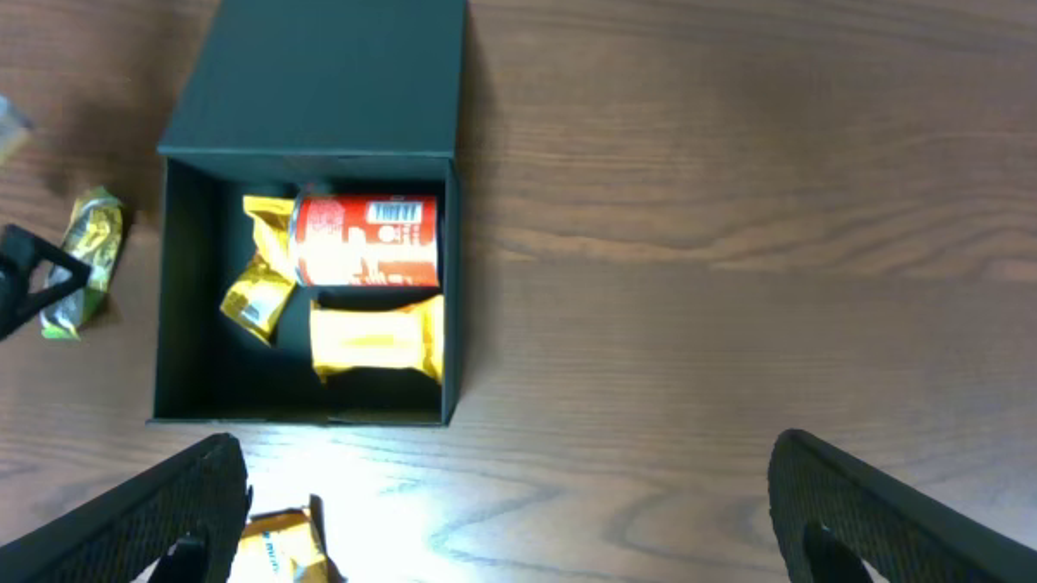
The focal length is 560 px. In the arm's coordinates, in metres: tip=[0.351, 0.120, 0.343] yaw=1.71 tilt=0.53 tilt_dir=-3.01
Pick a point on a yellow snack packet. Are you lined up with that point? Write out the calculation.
Yellow snack packet: at (390, 340)
Where the gripper would land: (499, 360)
Error right in the image ≈ -0.080 m
Error up in the image ≈ 0.016 m
Image right, in the arm's axes = (cos(yaw), sin(yaw)) = (cos(1.71), sin(1.71)) = (-0.139, 0.990)
Image up, in the arm's axes = (-sin(yaw), cos(yaw)) = (-0.990, -0.139)
Move = error right × image right + error up × image up = -0.080 × (-0.139, 0.990) + 0.016 × (-0.990, -0.139) = (-0.005, -0.081) m
New position = tip + move = (0.351, 0.120) + (-0.005, -0.081) = (0.346, 0.039) m
Length of the move = √((-0.005)² + (-0.081)²) = 0.081 m
Lined up (within 0.02 m)? 0.081 ≥ 0.02, so no
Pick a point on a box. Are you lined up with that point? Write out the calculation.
Box: at (318, 106)
Where the gripper would land: (499, 360)
Error right in the image ≈ -0.128 m
Error up in the image ≈ 0.182 m
Image right, in the arm's axes = (cos(yaw), sin(yaw)) = (cos(1.71), sin(1.71)) = (-0.139, 0.990)
Image up, in the arm's axes = (-sin(yaw), cos(yaw)) = (-0.990, -0.139)
Move = error right × image right + error up × image up = -0.128 × (-0.139, 0.990) + 0.182 × (-0.990, -0.139) = (-0.162, -0.152) m
New position = tip + move = (0.351, 0.120) + (-0.162, -0.152) = (0.189, -0.032) m
Length of the move = √((-0.162)² + (-0.152)²) = 0.222 m
Lined up (within 0.02 m)? 0.222 ≥ 0.02, so no
